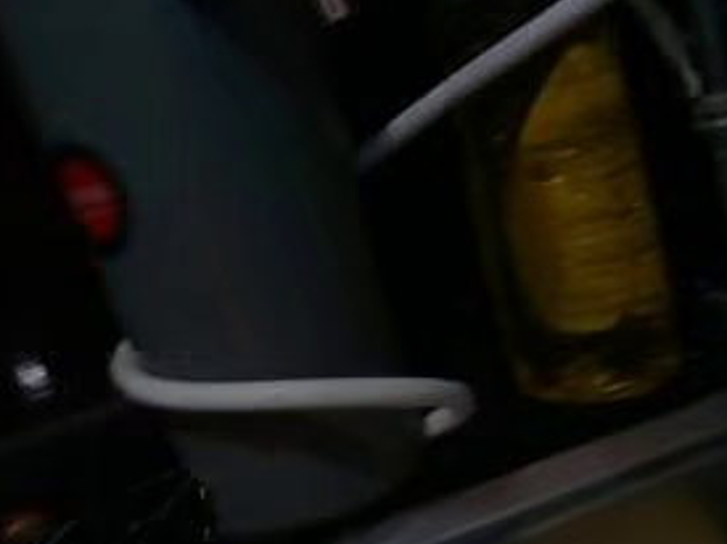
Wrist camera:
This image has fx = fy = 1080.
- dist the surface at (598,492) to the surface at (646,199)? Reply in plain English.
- 5.2 inches or so.
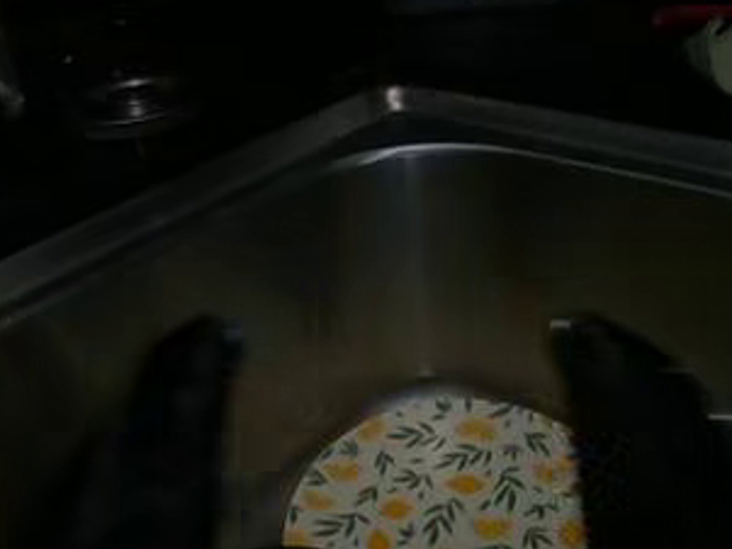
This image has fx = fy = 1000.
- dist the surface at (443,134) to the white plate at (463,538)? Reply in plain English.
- 8.5 inches or so.
